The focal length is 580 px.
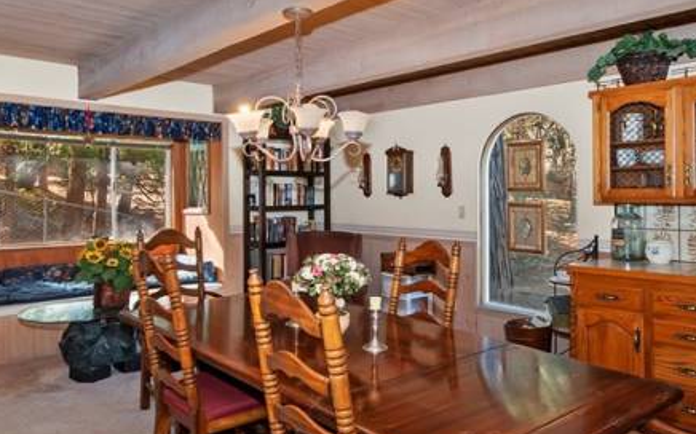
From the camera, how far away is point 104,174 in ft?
18.4

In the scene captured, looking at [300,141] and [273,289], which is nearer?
[273,289]

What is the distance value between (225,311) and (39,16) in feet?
6.73

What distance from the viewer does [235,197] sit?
5736 mm

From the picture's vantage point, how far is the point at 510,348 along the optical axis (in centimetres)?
222

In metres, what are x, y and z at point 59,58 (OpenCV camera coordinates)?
(-2.17, -1.21, 4.46)

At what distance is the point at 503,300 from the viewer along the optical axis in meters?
4.58

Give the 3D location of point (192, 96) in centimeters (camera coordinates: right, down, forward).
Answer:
(-144, -113, 547)

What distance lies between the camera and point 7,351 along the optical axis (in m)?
4.65

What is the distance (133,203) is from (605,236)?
429 centimetres

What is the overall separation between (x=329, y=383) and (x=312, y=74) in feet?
10.8

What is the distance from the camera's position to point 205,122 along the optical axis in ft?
18.2

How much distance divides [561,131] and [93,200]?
421cm

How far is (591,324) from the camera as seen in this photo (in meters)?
3.20

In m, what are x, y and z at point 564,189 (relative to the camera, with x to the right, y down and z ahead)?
(1.55, -0.20, 4.10)

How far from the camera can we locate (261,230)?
5423 millimetres

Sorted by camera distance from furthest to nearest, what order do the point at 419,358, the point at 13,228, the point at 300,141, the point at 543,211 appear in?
the point at 13,228 > the point at 543,211 > the point at 300,141 > the point at 419,358

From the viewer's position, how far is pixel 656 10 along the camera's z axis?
2.43m

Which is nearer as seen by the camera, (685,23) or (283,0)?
(283,0)

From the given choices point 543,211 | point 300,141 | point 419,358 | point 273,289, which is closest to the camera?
point 273,289

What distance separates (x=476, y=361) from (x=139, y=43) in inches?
115

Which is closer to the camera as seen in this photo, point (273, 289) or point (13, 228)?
point (273, 289)

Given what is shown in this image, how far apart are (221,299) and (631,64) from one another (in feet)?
8.83
